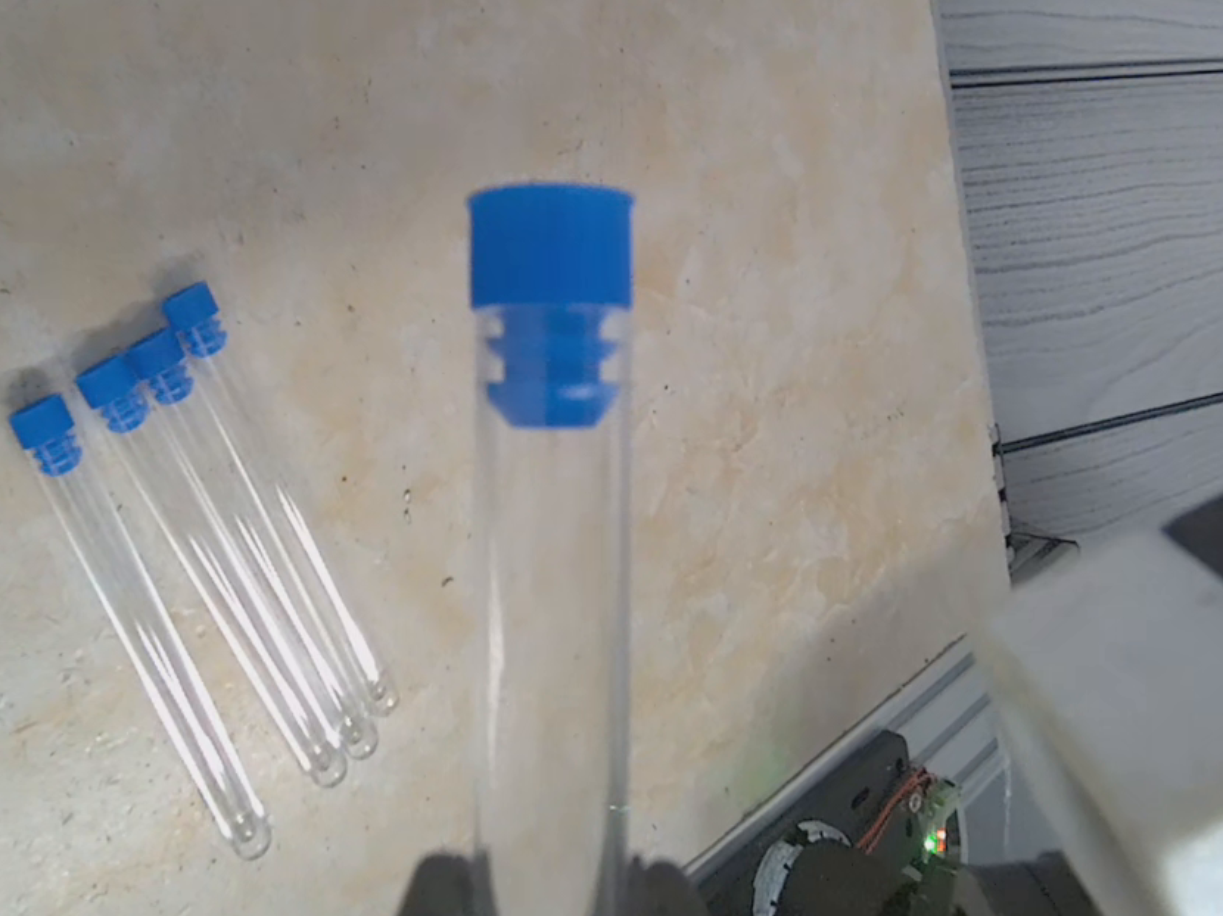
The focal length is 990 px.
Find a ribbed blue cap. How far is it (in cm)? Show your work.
Location: (550, 236)
Edges: (472, 245), (631, 245)
Span in the image = 631 − 472 = 159 px
True span ≈ 1.3 cm
Depth = focal length × true span ÷ span in the image = 990 × 1.3 ÷ 159 = 8.1 cm
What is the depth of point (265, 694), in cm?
33.7
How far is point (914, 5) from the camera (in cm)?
56.6
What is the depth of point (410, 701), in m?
0.370
